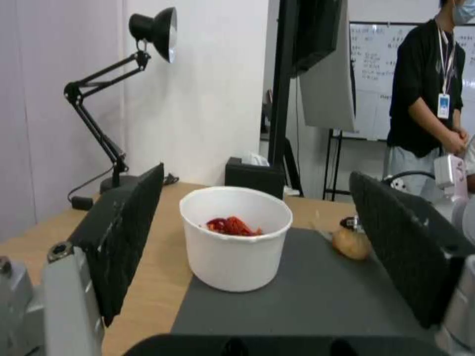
Prompt: Is the width of the bowl above 8.3 centimetres?
Response: yes

Prompt: What is the distance between the camera and the ball? Measure in centimeters. A rough figure will do. Don't use digits.
Response: fifty-four centimetres

